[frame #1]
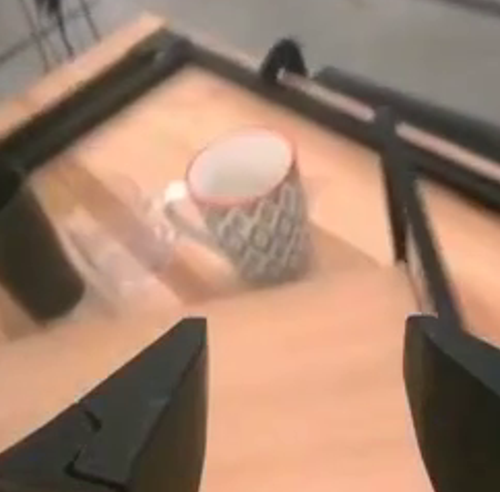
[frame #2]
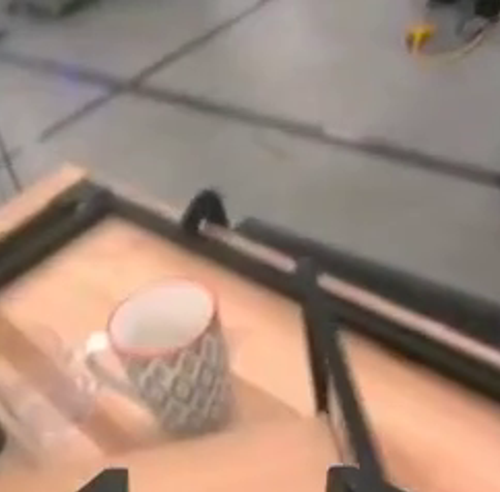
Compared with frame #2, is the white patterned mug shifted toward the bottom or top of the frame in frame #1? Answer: top
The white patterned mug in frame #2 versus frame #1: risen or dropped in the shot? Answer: dropped
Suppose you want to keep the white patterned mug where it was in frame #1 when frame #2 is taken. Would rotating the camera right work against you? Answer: yes
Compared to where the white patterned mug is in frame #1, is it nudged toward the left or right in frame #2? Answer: left
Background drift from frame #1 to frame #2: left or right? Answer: left
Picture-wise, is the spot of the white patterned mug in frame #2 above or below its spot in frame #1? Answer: below
